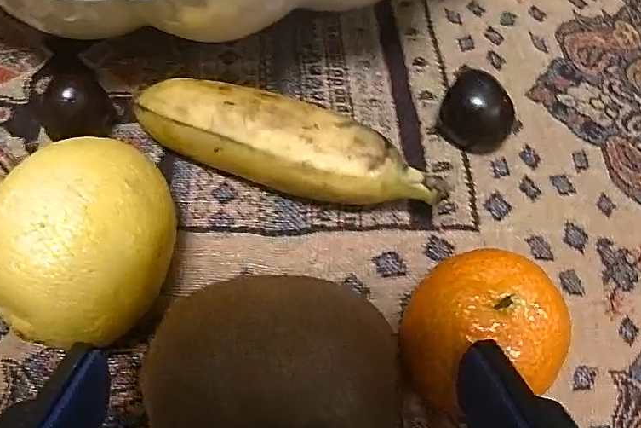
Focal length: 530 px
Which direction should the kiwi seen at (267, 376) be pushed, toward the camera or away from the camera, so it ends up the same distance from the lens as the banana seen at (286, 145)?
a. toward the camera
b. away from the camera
b
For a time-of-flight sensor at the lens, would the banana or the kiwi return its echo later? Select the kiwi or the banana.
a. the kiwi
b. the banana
b
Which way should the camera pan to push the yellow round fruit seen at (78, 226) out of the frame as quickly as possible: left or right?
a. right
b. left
a
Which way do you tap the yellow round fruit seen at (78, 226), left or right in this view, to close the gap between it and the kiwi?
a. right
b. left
a
